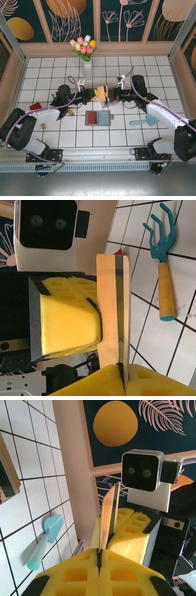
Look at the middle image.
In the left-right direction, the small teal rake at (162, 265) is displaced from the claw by 2.7 inches to the right.
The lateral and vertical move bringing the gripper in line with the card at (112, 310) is 0.2 inches to the left and 0.8 inches up.
